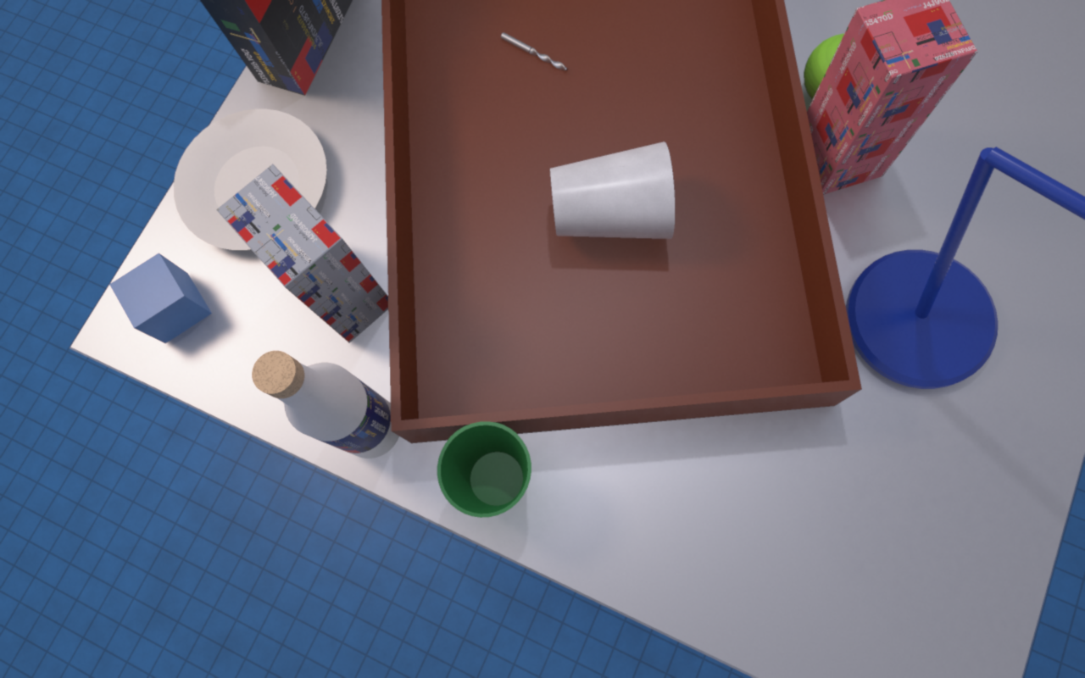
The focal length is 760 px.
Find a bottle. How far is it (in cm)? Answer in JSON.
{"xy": [327, 403], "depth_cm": 56.7}
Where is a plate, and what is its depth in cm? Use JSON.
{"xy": [239, 163], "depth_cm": 81.7}
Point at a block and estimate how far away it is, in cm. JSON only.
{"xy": [160, 298], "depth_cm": 72.3}
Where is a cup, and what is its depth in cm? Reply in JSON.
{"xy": [616, 195], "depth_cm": 69.0}
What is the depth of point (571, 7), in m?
0.84
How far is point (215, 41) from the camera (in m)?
1.85
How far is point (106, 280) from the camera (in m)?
1.69
